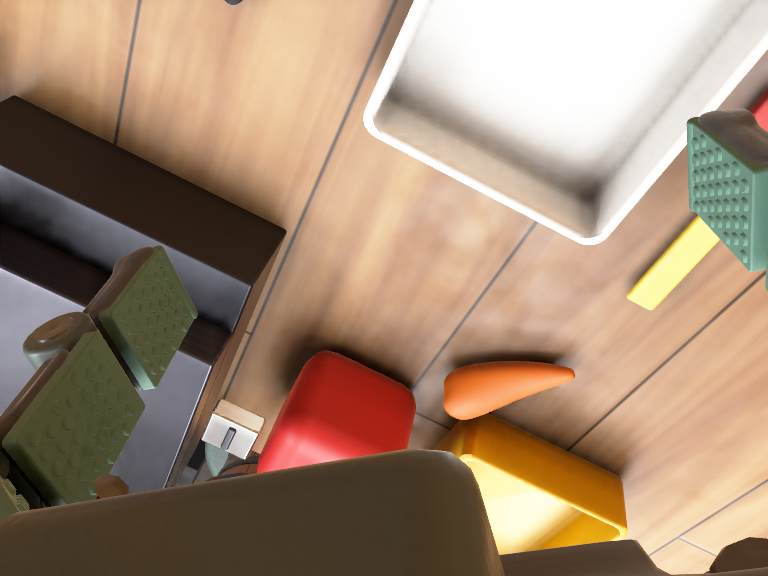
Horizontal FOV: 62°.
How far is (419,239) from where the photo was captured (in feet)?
1.249

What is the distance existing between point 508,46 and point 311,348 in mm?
245

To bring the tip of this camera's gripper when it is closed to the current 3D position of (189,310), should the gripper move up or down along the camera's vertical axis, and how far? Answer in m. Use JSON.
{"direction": "down", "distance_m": 0.023}

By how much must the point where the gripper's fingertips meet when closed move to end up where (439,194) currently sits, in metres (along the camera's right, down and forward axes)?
(0.023, -0.036, 0.189)

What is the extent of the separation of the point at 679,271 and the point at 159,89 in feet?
0.998

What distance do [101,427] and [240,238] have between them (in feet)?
0.794

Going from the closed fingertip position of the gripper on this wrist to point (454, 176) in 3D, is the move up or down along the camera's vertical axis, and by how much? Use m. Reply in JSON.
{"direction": "up", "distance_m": 0.036}

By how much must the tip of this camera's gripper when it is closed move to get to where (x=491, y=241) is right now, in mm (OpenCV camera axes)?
(54, -10, 200)

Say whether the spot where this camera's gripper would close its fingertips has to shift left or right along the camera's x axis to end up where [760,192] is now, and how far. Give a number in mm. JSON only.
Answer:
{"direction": "right", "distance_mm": 66}

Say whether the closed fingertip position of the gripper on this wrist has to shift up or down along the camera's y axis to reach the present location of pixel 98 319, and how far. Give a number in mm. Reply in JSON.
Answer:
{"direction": "down", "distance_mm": 24}

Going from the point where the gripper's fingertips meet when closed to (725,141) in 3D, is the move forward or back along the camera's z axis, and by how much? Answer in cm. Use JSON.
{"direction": "back", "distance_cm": 3.4}

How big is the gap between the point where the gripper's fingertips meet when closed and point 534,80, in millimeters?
173

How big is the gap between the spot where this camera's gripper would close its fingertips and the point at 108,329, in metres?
0.081

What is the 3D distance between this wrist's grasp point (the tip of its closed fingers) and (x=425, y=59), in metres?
0.171

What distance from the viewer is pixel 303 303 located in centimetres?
43.1

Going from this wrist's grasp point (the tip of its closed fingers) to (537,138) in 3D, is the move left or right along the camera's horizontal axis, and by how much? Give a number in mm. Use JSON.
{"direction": "right", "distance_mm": 70}

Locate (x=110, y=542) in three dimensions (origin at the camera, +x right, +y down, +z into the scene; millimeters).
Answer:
(-15, 14, 34)

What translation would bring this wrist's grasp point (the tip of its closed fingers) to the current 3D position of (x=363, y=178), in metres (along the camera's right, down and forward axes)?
(-0.020, -0.046, 0.193)

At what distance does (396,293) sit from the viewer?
0.409m

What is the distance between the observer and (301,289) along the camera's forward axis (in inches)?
16.67
